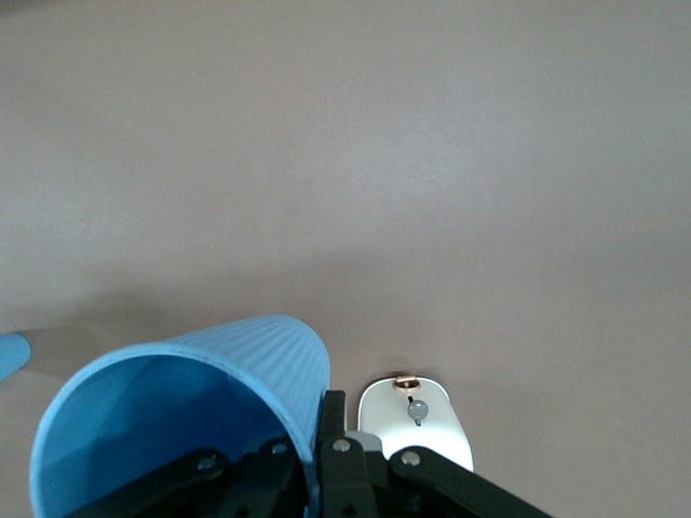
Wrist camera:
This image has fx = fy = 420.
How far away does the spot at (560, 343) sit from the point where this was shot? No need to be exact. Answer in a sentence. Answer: The spot at (560, 343) sits 62 cm from the camera.
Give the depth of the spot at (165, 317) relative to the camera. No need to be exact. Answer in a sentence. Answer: From where the picture was taken, the spot at (165, 317) is about 63 cm away.
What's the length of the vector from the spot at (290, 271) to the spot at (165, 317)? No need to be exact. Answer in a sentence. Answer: Measured in 3D, the distance from the spot at (290, 271) to the spot at (165, 317) is 20 cm.
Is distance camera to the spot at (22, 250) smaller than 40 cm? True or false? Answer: False.
